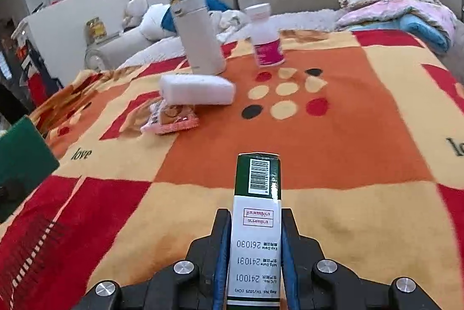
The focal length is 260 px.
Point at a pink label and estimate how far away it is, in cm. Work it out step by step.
Pixel: (270, 54)
Edge pixels: (256, 56), (282, 50)
Size in the image = √((282 − 256)² + (56 − 50)²) = 27 px
Physical size ≈ 4.5 cm
Depth = focal length × physical size ÷ size in the image = 260 × 4.5 ÷ 27 = 43.3 cm
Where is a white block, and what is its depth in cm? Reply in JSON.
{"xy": [199, 89], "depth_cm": 30.6}
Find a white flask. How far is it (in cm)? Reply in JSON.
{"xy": [199, 34], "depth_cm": 41.2}
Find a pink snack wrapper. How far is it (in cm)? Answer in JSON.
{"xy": [169, 116], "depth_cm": 30.3}
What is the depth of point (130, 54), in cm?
166.4
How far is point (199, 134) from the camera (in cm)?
30.1
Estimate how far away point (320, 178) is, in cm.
19.5
